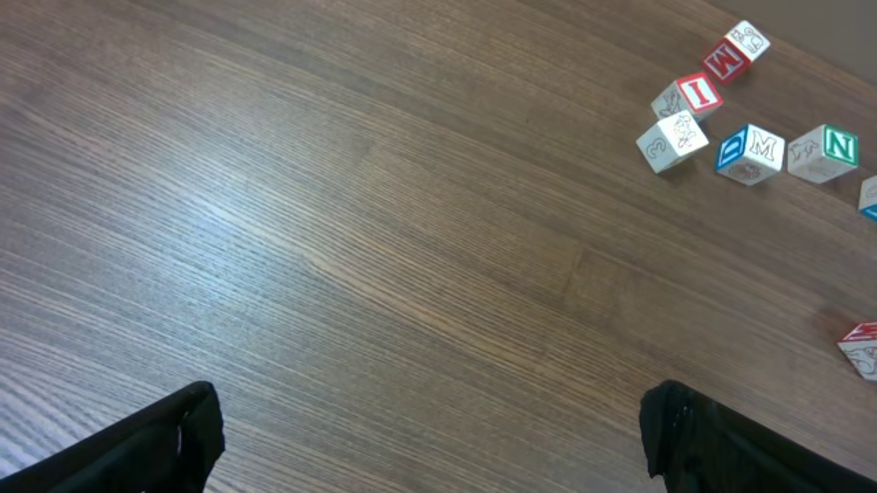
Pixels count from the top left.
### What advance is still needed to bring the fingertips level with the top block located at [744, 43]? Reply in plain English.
0.316 m forward.

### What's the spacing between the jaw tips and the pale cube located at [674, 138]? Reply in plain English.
0.296 m away.

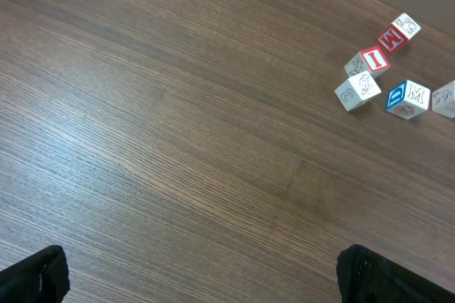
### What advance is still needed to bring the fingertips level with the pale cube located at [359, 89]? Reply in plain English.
0.245 m forward.

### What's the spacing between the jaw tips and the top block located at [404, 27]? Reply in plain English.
0.404 m away.

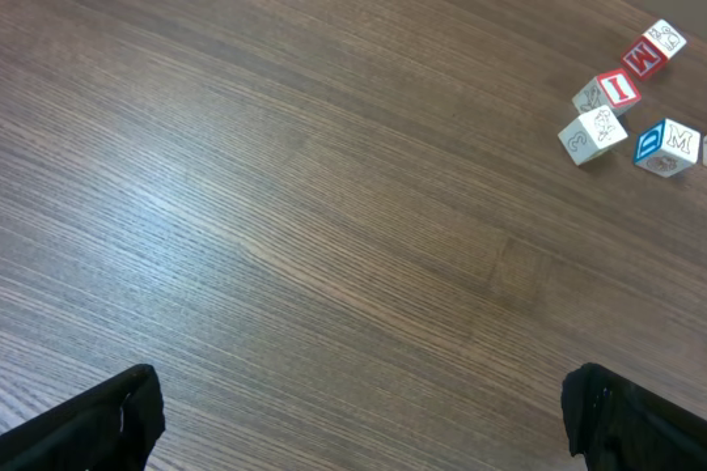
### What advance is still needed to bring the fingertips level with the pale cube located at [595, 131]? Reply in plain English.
0.246 m forward.

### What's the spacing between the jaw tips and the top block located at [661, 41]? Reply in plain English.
0.404 m away.

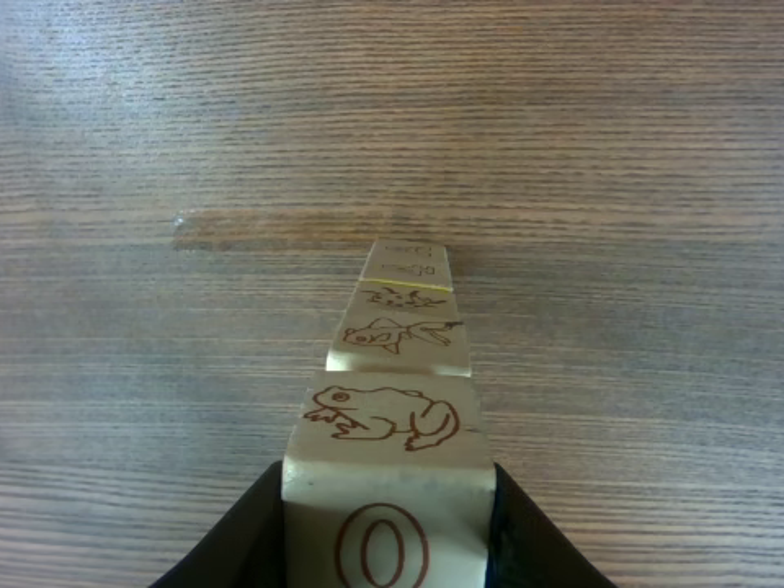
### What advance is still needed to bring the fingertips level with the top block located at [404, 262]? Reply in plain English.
0.103 m forward.

